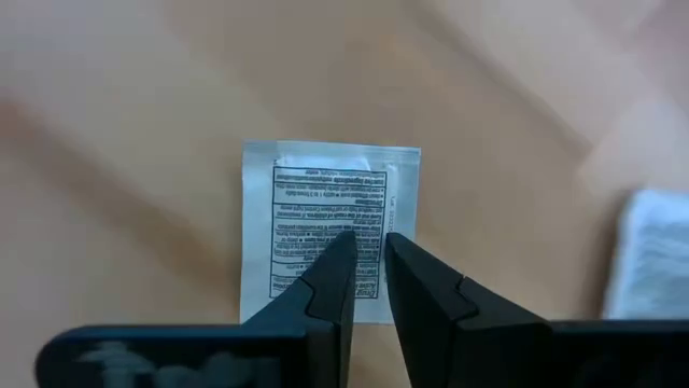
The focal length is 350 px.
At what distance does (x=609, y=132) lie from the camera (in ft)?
0.366

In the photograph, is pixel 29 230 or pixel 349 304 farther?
pixel 29 230

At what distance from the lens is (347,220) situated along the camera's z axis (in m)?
0.106

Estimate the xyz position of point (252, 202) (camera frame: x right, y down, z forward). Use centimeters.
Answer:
(-2.6, 0.3, 10.1)

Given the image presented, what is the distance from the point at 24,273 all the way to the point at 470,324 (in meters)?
0.119

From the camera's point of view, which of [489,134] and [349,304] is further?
[489,134]

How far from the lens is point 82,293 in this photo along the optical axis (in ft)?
0.332

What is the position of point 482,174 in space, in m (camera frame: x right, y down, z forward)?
(0.043, -0.006, 0.109)

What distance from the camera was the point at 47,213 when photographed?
9.8 cm

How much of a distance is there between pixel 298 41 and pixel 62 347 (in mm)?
89

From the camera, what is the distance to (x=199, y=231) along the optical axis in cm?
10.3

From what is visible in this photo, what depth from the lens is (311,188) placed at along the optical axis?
0.103m

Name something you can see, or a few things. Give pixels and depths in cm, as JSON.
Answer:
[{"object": "flat white square printed packet", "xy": [327, 229], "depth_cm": 10.5}]

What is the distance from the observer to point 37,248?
0.099 m

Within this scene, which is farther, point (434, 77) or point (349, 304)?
point (434, 77)

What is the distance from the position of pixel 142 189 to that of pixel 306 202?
47mm

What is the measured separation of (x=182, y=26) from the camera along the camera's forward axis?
0.097 m

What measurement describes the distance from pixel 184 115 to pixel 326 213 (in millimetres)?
49
